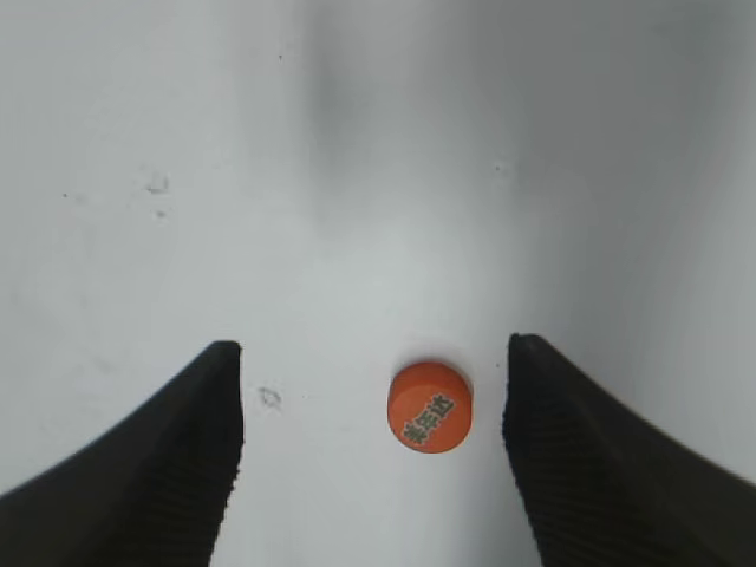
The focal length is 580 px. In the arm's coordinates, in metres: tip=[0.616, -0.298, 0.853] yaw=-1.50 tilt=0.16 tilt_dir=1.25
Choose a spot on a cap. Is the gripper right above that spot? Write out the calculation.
Cap: at (429, 408)
Where the gripper would land: (404, 259)
Gap right in the picture ~ 0.010 m
Gap up in the picture ~ -0.050 m
Picture right, in the arm's axes = (cos(yaw), sin(yaw)) = (cos(-1.50), sin(-1.50)) = (0.071, -0.997)
Picture up, in the arm's axes = (-sin(yaw), cos(yaw)) = (0.997, 0.071)
Move = gap right * picture right + gap up * picture up = 0.010 * (0.071, -0.997) + (-0.050) * (0.997, 0.071) = (-0.049, -0.014) m
New position = tip + move = (0.616, -0.298) + (-0.049, -0.014) = (0.567, -0.312) m
Length of the move = sqrt((-0.049)**2 + (-0.014)**2) = 0.051 m
Lined up (within 0.02 m)? 0.051 >= 0.02, so no
